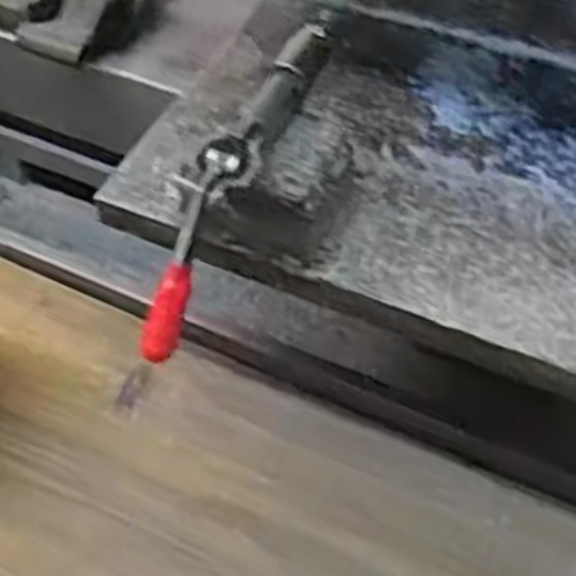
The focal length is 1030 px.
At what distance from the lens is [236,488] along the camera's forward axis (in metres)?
0.531

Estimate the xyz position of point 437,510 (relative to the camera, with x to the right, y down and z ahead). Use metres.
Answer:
(0.072, 0.107, 0.521)

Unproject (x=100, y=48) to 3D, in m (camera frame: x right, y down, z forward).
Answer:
(-0.115, -0.147, 0.617)

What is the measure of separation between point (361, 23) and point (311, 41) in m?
0.140

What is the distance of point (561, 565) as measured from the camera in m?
0.500

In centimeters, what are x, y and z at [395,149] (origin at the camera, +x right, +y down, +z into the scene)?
(5.2, -6.8, 50.1)

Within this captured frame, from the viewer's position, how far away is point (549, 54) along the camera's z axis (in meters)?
0.551

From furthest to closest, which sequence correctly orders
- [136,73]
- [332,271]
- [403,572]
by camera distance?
[136,73]
[403,572]
[332,271]

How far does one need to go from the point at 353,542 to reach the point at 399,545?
0.022 m

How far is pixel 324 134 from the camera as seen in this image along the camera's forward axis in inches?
17.63

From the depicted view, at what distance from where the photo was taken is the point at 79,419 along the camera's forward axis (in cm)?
54.9

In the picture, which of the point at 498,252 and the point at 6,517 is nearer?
the point at 498,252

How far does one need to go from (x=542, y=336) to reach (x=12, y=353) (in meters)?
0.284

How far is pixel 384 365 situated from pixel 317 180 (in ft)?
0.857

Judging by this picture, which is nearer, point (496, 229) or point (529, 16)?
point (496, 229)

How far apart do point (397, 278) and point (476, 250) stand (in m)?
0.040

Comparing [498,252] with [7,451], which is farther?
[7,451]

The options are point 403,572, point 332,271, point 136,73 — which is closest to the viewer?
point 332,271

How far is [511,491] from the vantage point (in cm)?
52.4

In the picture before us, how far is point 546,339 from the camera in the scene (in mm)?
431

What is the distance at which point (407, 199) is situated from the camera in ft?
1.573

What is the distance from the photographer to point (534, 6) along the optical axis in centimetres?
54.3

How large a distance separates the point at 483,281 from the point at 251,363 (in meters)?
0.153
